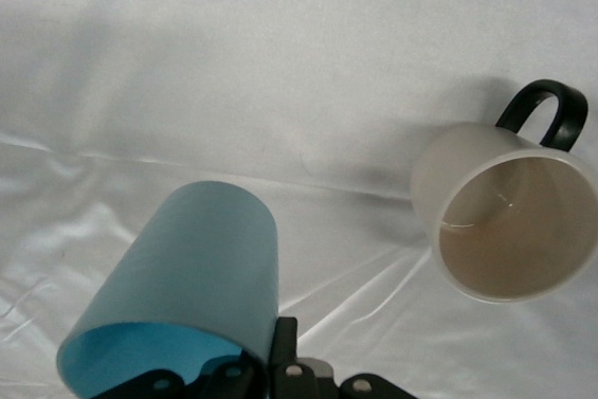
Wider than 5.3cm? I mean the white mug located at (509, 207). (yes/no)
Yes

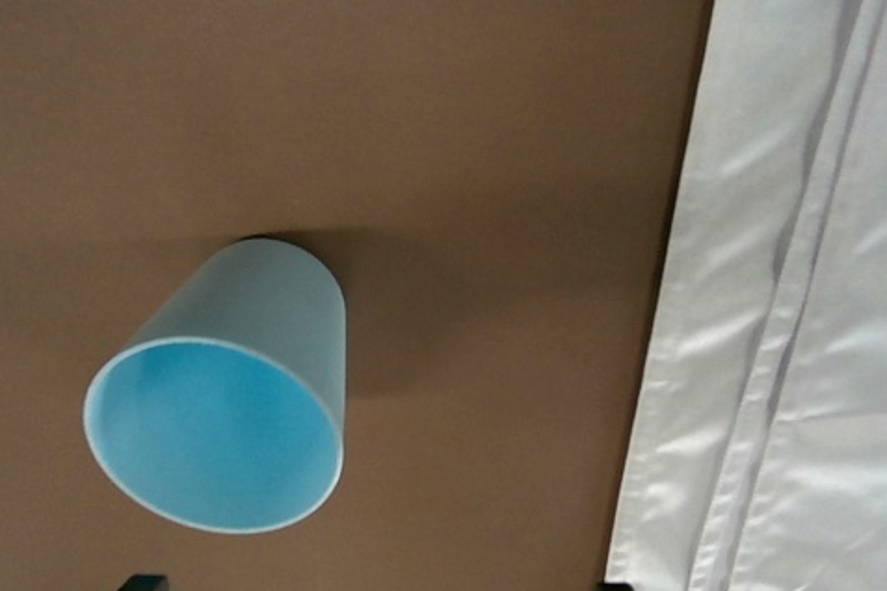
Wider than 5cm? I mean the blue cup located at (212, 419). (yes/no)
Yes

